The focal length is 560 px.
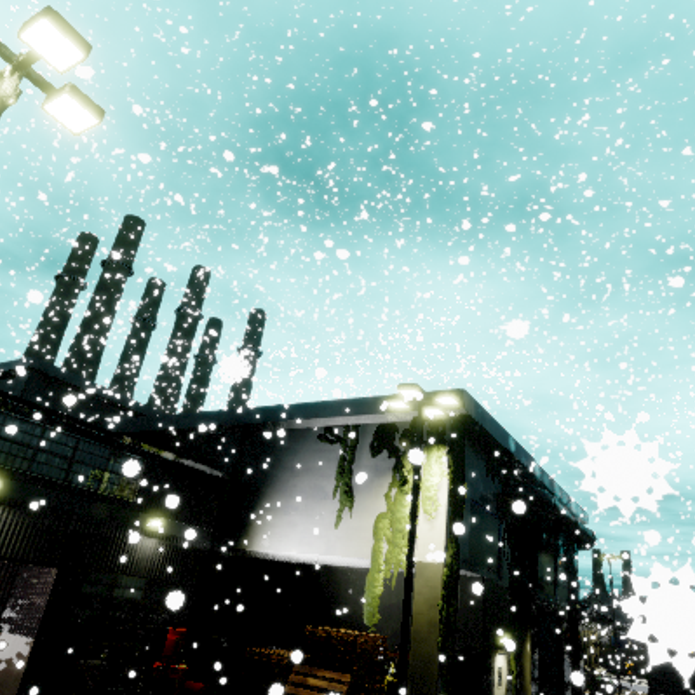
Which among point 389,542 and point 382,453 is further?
point 382,453

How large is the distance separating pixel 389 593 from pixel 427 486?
6.72 m

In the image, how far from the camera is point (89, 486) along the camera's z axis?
60.7 feet

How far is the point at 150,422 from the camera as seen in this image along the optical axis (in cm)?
2790

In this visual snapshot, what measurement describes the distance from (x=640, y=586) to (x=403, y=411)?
1970 cm

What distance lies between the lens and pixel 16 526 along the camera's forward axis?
16.3 m

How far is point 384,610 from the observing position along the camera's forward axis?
75.0 feet

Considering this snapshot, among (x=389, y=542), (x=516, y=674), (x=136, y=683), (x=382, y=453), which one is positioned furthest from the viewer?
(x=516, y=674)

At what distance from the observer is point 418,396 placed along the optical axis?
9928mm

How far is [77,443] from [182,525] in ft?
17.3

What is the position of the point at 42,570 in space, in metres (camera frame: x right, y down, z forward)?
(-9.31, 6.88, 17.55)

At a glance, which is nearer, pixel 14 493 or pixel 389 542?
pixel 14 493

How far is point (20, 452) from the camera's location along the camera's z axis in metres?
16.8

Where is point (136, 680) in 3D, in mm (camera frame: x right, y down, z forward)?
(-5696, 9083, 15568)

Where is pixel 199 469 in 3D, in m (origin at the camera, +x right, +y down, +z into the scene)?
(-5.78, 4.85, 22.25)

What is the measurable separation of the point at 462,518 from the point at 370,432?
4.89m

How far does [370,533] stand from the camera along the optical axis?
20.2 m

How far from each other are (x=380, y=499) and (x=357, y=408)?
345 centimetres

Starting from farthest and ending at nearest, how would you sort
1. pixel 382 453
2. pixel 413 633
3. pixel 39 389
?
pixel 39 389 > pixel 382 453 > pixel 413 633

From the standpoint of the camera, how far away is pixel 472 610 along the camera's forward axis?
2060 cm

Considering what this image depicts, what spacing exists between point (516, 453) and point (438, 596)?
8.50 meters

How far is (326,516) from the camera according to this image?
2146 centimetres

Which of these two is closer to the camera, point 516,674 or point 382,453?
point 382,453
